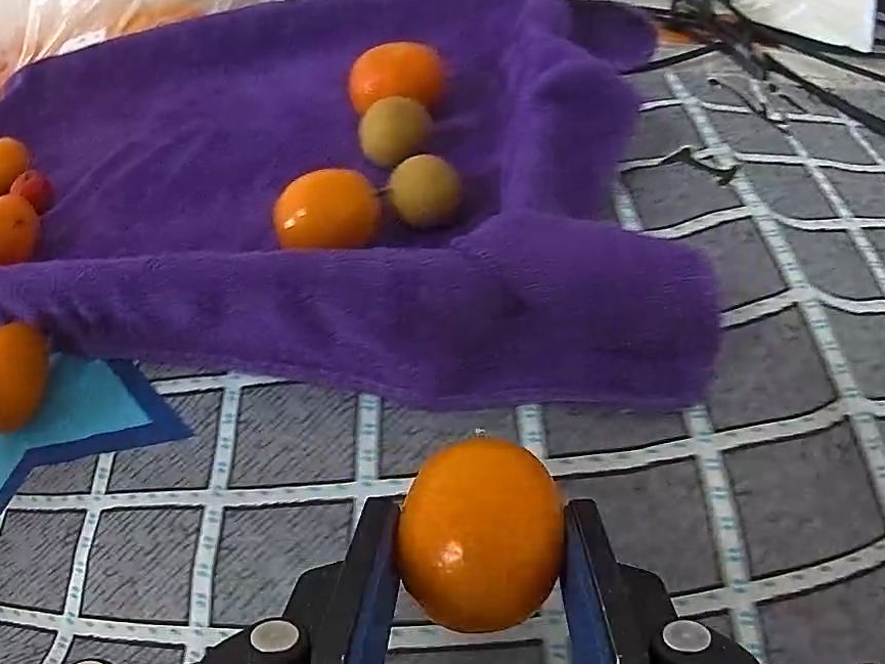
If the small red fruit at column 33, row 184 stays put, which way does the orange at column 481, row 517 go to reach it, right or left?
[A] right
[B] left
=> B
Someone wants to drag the yellowish fruit at column 425, row 188 to the small red fruit at column 33, row 184. Do they drag it right or left in the picture?
[A] left
[B] right
=> A
Taking the yellowish fruit at column 425, row 188 as the fixed target, in which direction, right or left, must the purple towel at column 169, row 138 travel within the frame?
[A] left
[B] right
=> B
At a 4.5 cm opening, is the yellowish fruit at column 425, row 188 too wide for the gripper fingers?
[A] No
[B] Yes
=> A
Against the purple towel at column 169, row 138, is the orange at column 481, row 517 farther from or nearer to the camera? Pick farther or closer.
[A] closer
[B] farther
=> A
Does the orange at column 481, row 517 measure narrower than 1 cm?
[A] No
[B] Yes
=> A
Seen from the camera, does the orange at column 481, row 517 have to move closer or farther to get over to the yellowish fruit at column 425, row 188?
[A] farther
[B] closer
=> A
